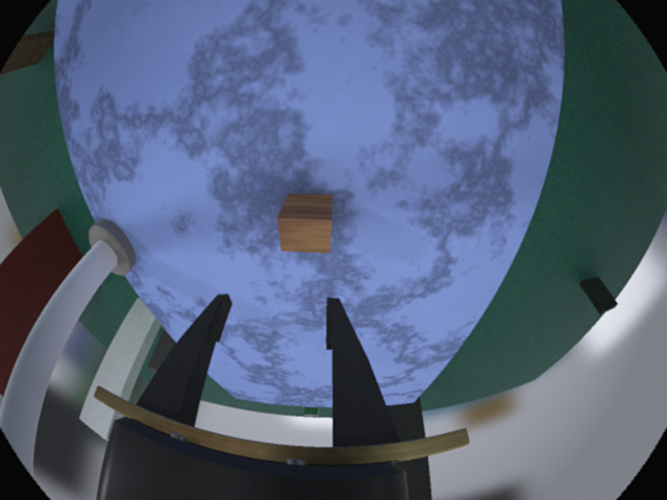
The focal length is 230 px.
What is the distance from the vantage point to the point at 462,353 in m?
1.93

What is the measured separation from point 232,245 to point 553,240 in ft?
5.90

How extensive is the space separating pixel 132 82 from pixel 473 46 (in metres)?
0.30

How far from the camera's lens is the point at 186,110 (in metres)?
0.15

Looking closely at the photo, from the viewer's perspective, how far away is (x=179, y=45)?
109 mm

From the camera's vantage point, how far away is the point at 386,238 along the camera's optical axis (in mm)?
227

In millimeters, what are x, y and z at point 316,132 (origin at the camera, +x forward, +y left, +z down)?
(167, 13, -91)

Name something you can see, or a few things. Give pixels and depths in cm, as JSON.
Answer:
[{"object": "block", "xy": [305, 223], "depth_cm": 16.7}]

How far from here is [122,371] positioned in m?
0.97

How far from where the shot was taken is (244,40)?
0.383 feet

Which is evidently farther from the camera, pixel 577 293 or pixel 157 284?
pixel 577 293

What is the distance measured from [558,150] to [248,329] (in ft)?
4.93

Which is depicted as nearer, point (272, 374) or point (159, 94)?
point (159, 94)

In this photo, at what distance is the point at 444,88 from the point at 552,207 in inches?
57.49

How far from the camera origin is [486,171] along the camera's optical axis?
178mm

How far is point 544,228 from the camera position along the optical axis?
1.03 meters

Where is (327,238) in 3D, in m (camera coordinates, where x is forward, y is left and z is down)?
(0.175, 0.004, -0.009)

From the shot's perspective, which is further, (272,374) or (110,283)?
(110,283)
